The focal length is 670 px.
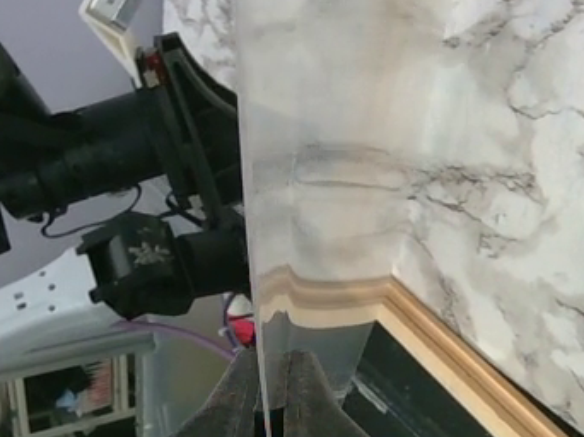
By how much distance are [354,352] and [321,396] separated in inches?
16.75

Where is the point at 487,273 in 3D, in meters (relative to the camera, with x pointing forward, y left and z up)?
(0.394, -0.116, -0.033)

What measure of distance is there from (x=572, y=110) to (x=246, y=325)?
1.392ft

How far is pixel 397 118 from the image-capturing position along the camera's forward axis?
1.444 ft

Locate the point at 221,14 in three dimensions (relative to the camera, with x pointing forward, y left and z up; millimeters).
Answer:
(651, 66, 191)

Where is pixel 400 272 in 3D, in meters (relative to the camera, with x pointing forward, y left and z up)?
(0.463, -0.075, -0.038)

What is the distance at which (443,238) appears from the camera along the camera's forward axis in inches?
16.64

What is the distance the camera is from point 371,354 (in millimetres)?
505

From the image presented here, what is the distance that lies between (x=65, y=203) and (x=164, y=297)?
0.577 feet

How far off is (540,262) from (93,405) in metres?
2.580

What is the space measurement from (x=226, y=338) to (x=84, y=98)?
1.103 ft

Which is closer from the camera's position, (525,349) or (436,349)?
(525,349)

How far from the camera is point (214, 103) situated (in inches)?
16.61

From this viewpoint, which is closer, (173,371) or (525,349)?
(525,349)

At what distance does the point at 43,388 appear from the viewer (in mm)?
2557

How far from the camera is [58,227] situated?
85.6 cm

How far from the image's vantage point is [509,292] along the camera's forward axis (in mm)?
379

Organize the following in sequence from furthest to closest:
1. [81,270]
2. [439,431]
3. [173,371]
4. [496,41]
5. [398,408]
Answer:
[173,371], [81,270], [398,408], [439,431], [496,41]

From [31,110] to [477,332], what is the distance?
29.3 cm

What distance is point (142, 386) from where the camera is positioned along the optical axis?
1.036 meters

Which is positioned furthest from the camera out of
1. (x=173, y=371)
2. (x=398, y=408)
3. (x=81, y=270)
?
(x=173, y=371)

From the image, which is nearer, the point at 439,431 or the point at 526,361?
the point at 526,361

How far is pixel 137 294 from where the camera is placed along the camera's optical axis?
572 millimetres
